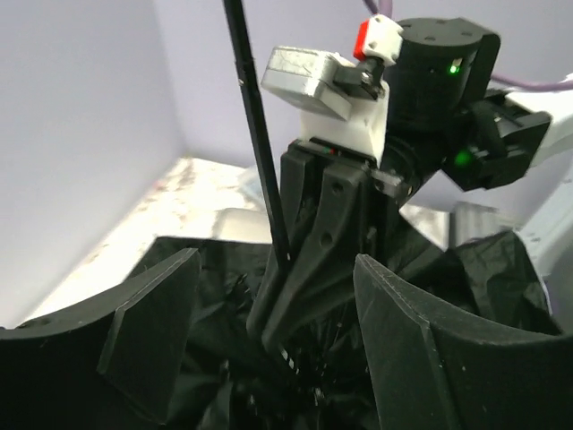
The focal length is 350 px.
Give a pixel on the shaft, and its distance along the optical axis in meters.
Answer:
(260, 133), 0.162 meters

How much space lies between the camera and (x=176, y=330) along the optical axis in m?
0.12

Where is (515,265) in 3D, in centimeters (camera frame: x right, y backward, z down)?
(20.8, -31.9, 4.2)

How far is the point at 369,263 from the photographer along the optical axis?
0.419 ft

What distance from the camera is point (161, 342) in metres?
0.10

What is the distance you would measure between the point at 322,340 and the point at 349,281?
0.17 m

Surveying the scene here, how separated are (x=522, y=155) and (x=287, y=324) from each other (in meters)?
0.22

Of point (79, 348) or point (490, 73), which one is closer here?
point (79, 348)

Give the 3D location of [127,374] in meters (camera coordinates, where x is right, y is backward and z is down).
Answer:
(-0.039, -0.083, 0.037)

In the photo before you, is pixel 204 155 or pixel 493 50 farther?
pixel 204 155

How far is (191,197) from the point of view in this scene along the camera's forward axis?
871 millimetres

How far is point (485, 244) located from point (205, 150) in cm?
82.0

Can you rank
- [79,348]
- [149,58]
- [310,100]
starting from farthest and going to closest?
[149,58]
[310,100]
[79,348]

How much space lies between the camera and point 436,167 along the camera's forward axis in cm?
27.8

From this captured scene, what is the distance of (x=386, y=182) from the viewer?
0.646ft

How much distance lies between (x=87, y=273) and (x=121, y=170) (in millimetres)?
236

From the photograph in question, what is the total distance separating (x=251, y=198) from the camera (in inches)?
34.12

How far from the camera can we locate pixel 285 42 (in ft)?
2.40
